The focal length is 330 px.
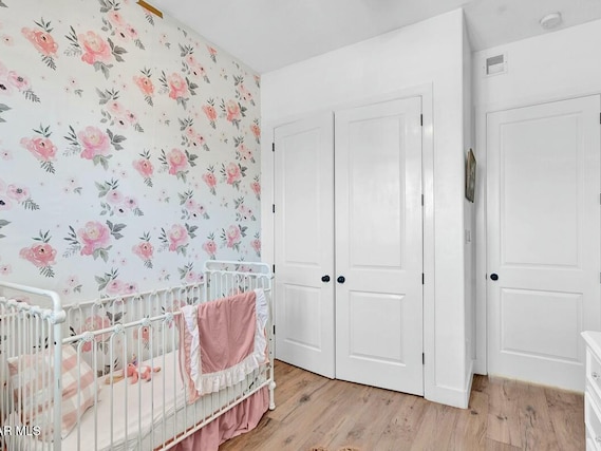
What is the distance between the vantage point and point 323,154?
2672 mm

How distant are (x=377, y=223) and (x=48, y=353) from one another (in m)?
2.00

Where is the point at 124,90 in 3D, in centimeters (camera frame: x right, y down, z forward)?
(-105, -80, 198)

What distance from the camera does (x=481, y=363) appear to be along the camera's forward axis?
2.65 meters

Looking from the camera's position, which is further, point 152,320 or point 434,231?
point 434,231

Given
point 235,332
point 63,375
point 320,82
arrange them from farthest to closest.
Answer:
point 320,82 → point 235,332 → point 63,375

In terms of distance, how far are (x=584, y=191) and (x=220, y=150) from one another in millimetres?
2685

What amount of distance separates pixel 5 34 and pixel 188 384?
181 cm

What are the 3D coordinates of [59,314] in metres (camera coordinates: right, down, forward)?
(-0.80, 0.29, 1.11)

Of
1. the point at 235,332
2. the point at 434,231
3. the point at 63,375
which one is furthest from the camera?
the point at 434,231

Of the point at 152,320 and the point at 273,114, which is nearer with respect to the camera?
the point at 152,320

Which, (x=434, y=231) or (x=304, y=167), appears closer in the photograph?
(x=434, y=231)

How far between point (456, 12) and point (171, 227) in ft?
7.72

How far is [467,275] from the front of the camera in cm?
231

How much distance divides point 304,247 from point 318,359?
2.97 ft

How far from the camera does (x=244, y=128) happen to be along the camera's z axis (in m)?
2.89

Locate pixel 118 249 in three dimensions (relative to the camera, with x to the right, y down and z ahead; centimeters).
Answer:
(-106, 14, 195)

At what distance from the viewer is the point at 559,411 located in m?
2.09

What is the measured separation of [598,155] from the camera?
2.29 meters

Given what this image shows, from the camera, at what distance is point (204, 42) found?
2.52 metres

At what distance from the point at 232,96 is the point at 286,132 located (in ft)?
1.74

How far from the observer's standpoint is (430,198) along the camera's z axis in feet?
7.38

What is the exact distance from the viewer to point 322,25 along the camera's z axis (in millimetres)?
2369
